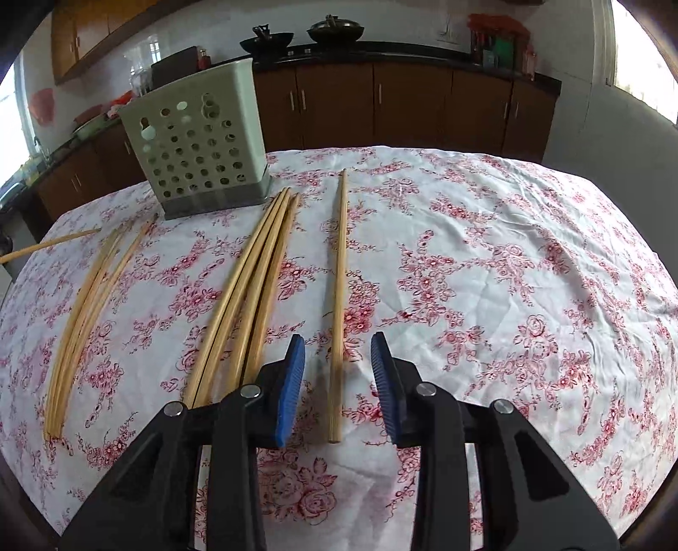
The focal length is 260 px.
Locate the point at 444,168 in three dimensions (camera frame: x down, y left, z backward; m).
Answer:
(-0.134, -0.134, -0.292)

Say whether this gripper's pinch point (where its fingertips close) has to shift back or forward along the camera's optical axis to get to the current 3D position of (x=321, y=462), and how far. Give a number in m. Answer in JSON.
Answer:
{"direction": "back", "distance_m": 0.029}

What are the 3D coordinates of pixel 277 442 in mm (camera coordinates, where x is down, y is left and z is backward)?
(48, 18, -63)

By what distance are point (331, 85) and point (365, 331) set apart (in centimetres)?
130.2

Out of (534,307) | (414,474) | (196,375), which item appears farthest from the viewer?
(534,307)

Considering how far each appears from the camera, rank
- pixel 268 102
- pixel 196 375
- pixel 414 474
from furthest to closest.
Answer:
1. pixel 268 102
2. pixel 196 375
3. pixel 414 474

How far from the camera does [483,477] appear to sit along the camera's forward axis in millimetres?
50

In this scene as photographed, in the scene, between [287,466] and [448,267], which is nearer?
[287,466]

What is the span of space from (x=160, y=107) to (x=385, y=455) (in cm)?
29.4

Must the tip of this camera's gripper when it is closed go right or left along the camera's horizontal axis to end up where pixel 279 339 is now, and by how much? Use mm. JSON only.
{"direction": "left", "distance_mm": 35}

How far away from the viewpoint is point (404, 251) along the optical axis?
0.194m

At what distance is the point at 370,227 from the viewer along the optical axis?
213mm

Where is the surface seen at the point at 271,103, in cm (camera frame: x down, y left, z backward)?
(-86.9, 33.8, -108.4)

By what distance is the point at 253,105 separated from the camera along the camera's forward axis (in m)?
0.194

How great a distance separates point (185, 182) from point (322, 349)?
0.213 meters

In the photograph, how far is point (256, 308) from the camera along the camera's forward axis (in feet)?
0.532

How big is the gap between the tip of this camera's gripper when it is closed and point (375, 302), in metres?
0.043

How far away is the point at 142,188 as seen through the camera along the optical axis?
1.059 feet

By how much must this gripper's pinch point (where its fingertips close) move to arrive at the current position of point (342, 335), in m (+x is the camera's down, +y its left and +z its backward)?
(-0.002, -0.001, -0.017)

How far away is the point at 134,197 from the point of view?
0.306m

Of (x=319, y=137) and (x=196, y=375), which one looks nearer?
(x=196, y=375)

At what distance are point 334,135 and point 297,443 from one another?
4.593ft

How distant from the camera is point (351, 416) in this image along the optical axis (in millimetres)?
116

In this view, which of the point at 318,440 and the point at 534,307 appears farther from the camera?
the point at 534,307

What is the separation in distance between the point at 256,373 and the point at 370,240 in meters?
0.129

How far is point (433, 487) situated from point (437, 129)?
151.1cm

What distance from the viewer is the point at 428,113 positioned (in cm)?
112.5
